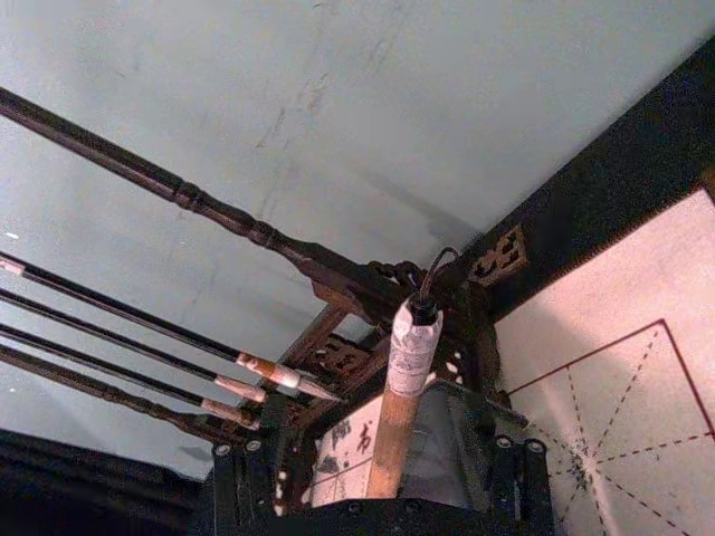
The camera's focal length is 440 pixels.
<question>Say the depth of the surface at (585,354). Answer in metres.</question>
<answer>0.216</answer>
<question>Quick one: the white end cap near (413,336) or the surface at (54,298), which is farther out from the camera?</question>
<answer>surface at (54,298)</answer>
<question>Next: the surface at (249,144) or the surface at (34,482), which is closer to the camera?</question>
<answer>surface at (249,144)</answer>
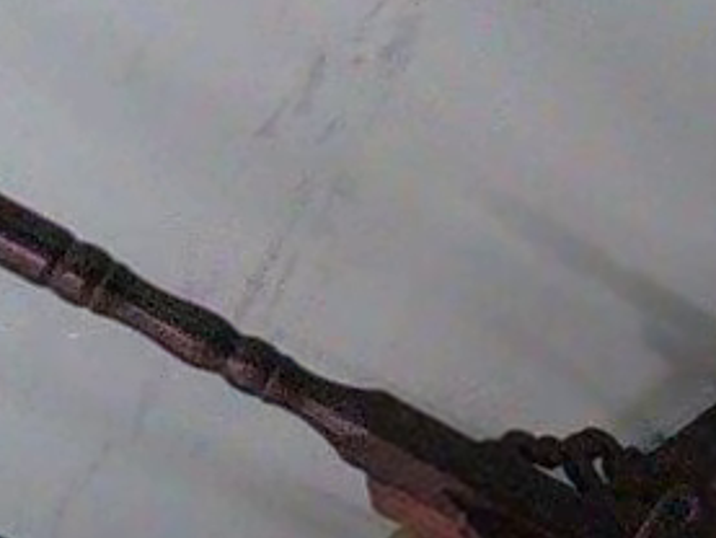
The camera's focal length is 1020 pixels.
<question>Say the depth of the surface at (642,329). Answer in metres.</question>
<answer>0.353</answer>
<question>Quick one: the surface at (500,342) or the surface at (293,89), which is farther out from the camera?</question>
<answer>surface at (500,342)</answer>
<question>Next: the surface at (277,528) or the surface at (420,254), which is closer to the camera?</question>
<answer>surface at (420,254)</answer>
